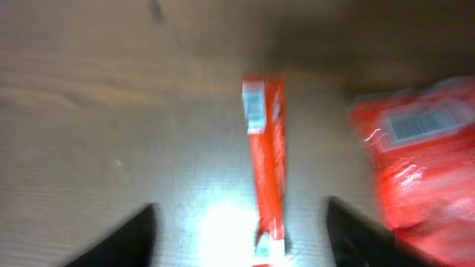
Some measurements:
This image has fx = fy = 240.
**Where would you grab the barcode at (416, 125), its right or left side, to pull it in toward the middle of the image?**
left

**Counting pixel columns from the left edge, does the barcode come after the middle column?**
yes

